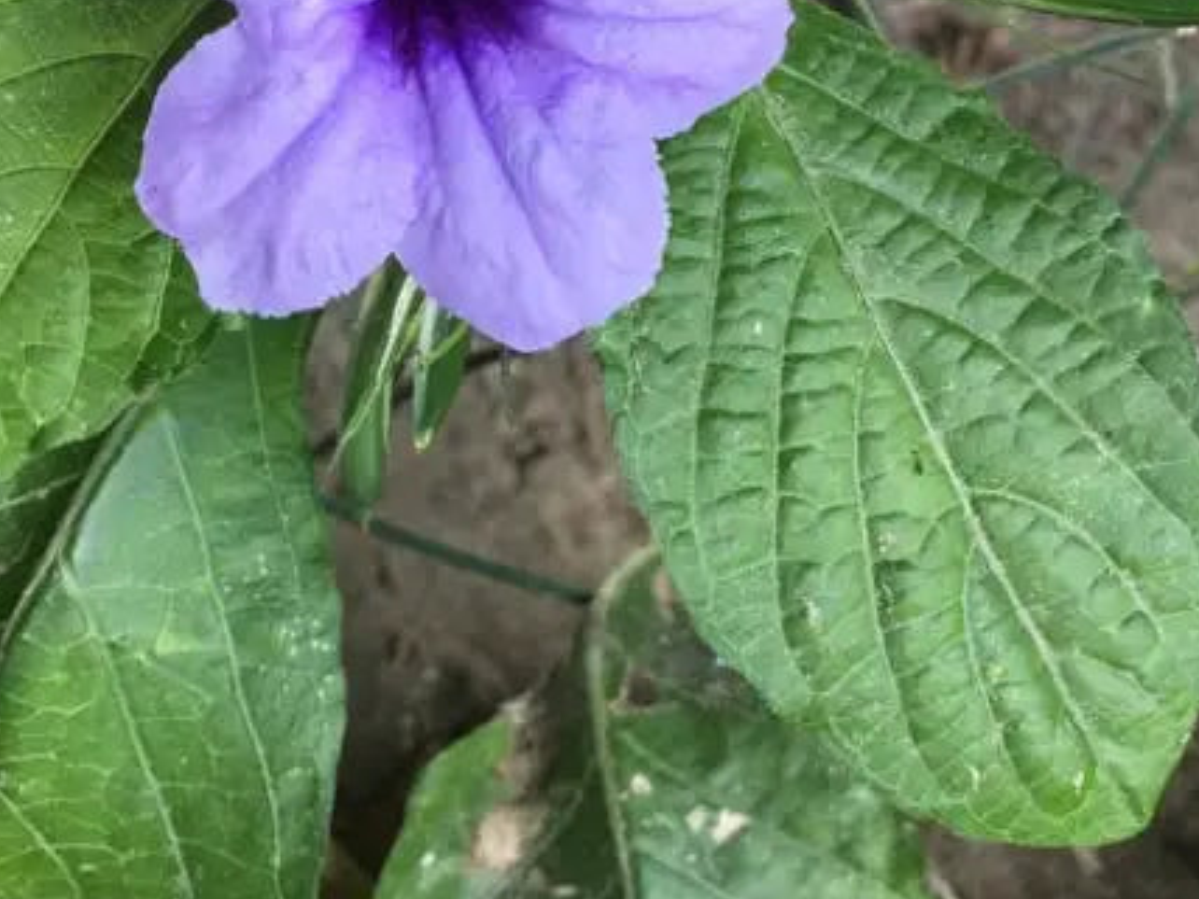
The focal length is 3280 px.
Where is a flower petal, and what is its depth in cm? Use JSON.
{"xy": [530, 197], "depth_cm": 23.4}
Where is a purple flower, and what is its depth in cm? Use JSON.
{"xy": [435, 35], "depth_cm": 23.9}
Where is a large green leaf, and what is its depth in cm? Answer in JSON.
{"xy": [4, 746], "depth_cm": 28.2}
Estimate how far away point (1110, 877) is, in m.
0.329
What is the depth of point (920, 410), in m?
0.251
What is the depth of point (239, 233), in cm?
23.0
